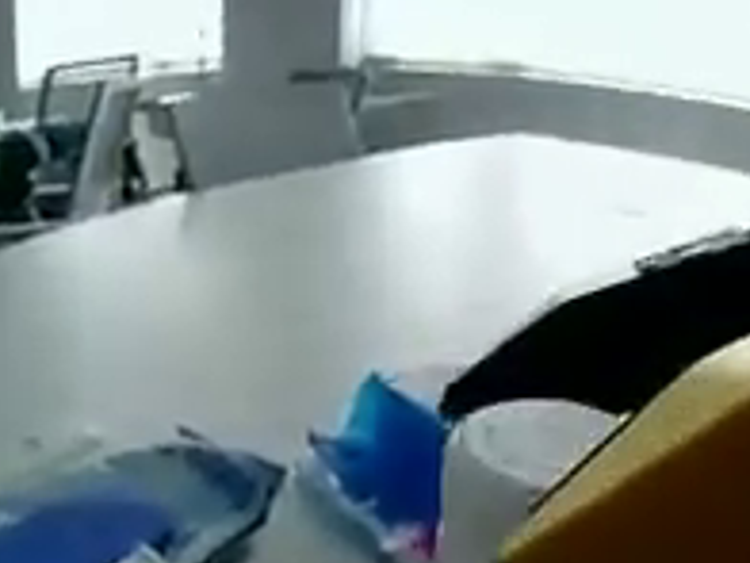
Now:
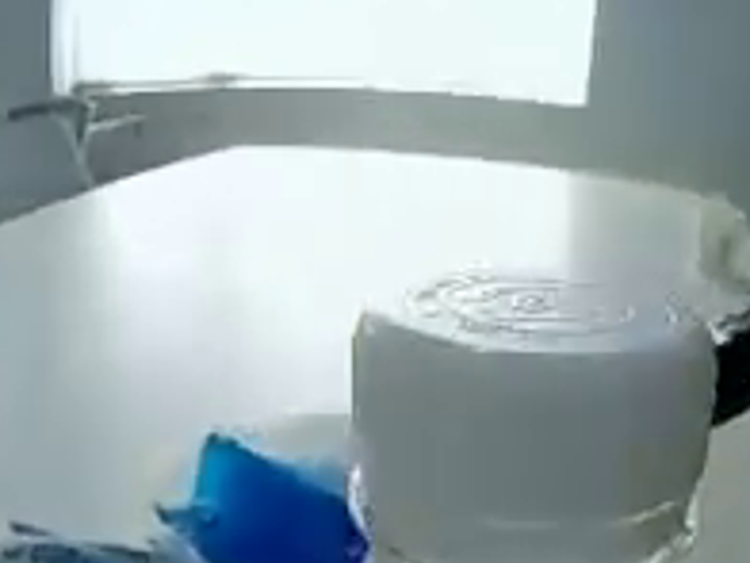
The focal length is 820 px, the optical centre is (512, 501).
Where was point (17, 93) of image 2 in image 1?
[301, 59]
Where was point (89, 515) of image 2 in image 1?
[270, 433]
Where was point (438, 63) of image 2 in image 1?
[719, 74]
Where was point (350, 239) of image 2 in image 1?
[591, 228]
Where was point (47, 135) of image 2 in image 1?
[322, 102]
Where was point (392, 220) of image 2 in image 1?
[639, 216]
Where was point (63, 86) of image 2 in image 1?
[350, 57]
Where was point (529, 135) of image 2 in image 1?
out of view
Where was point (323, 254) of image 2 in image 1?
[560, 239]
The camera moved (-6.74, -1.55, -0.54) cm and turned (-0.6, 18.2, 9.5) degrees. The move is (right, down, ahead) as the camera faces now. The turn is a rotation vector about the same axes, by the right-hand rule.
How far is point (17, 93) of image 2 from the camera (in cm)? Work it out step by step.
Same point in image 1: (301, 59)
Lens distortion: too large to triangulate
Depth ≈ 220.7 cm
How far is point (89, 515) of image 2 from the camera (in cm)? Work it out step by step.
Same point in image 1: (270, 433)
Lens distortion: too large to triangulate
Depth ≈ 41.7 cm
